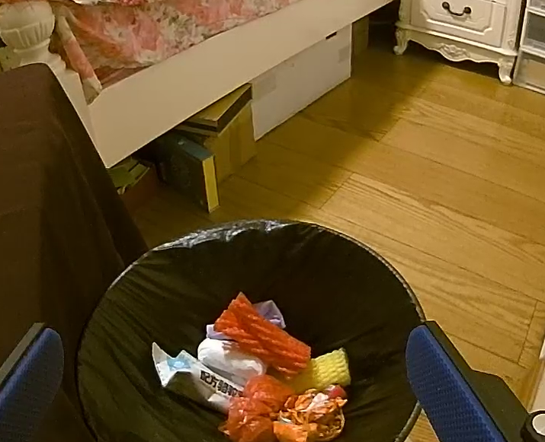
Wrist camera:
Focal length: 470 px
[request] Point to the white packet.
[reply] (194, 375)
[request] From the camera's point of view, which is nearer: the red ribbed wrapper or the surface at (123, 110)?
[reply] red ribbed wrapper
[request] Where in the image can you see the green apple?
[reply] not visible
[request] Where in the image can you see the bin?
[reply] (388, 275)
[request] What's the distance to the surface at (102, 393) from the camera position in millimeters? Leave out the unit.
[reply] 308
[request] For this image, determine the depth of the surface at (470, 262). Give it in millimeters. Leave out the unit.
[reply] 1003
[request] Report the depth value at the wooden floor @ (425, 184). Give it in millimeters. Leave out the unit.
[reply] 1225
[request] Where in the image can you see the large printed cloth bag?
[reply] can't see any large printed cloth bag
